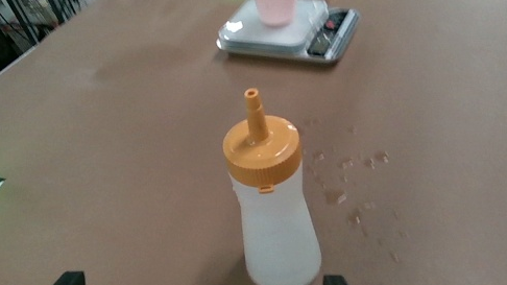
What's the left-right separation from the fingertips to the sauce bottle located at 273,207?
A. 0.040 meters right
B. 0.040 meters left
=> A. 0.040 meters right
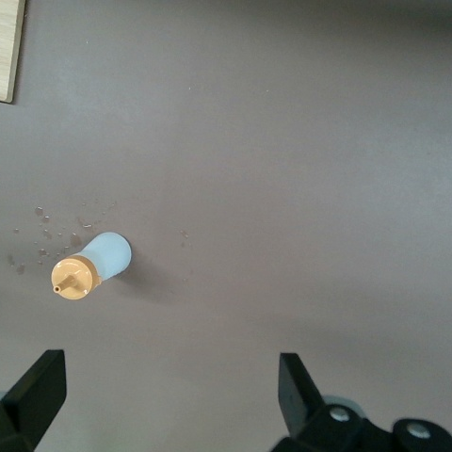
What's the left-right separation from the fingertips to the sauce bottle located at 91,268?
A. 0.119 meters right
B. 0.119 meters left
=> B. 0.119 meters left
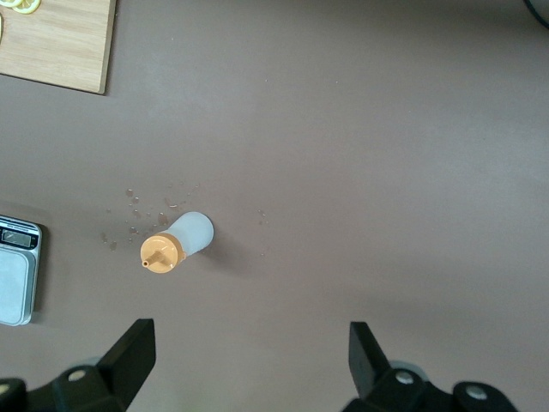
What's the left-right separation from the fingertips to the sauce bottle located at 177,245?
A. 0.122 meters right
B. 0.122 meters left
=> B. 0.122 meters left
